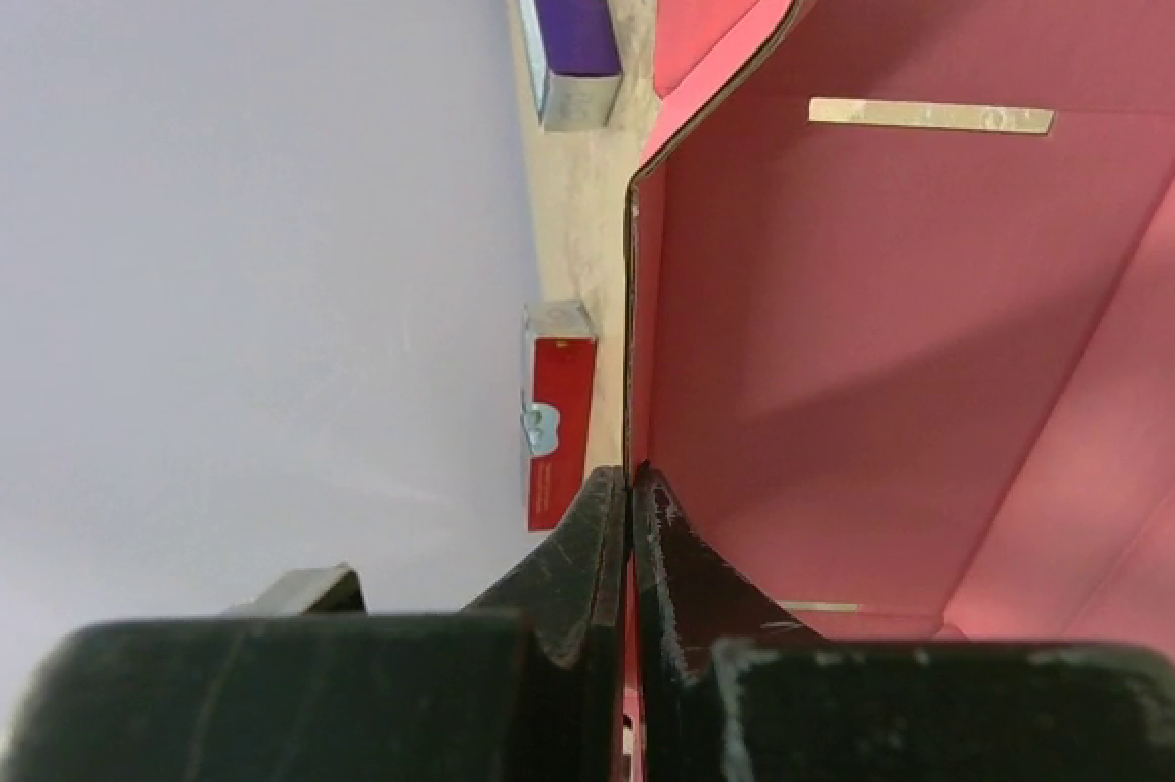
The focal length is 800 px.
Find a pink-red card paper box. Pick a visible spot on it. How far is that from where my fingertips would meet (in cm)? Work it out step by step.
Where the fingertips would meet: at (631, 485), depth: about 14.9 cm
Pink-red card paper box: at (557, 332), depth: about 52.6 cm
Ahead = object depth - fingertip depth = 52.6 - 14.9 = 37.7 cm
Right of the fingertips: about -5.2 cm
Down from the fingertips: about -5.6 cm
Straight-line distance = sqrt(ahead^2 + right^2 + down^2) = sqrt(37.7^2 + (-5.2)^2 + (-5.6)^2) = 38.5 cm
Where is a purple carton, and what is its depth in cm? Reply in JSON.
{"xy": [571, 49], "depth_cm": 42.6}
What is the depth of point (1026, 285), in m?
0.14
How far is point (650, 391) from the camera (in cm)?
14.0
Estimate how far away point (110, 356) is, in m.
0.62
